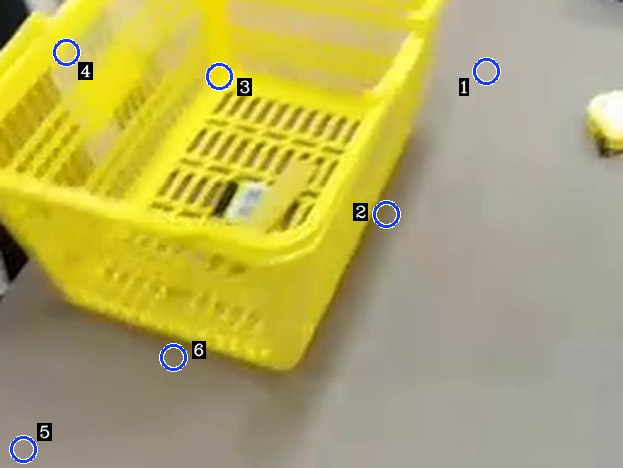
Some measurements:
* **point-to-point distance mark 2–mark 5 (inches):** 13.2
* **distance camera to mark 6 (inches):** 24.7
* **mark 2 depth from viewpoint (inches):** 27.8
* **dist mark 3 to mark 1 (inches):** 9.9
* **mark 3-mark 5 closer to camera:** mark 5
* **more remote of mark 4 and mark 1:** mark 1
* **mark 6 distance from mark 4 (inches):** 9.2
